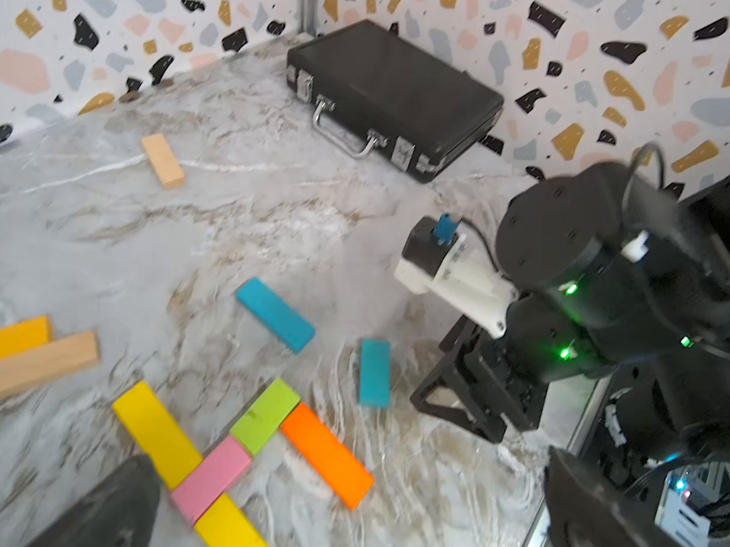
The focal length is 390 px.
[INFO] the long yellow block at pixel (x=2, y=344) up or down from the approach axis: Down.
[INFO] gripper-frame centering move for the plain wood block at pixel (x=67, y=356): Left 10 in and down 6 in.
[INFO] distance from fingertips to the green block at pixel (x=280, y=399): 11 in.
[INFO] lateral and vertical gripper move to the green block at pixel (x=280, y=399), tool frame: Left 2 in and down 7 in.
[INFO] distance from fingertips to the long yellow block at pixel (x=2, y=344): 16 in.
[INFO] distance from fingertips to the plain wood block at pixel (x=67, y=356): 14 in.
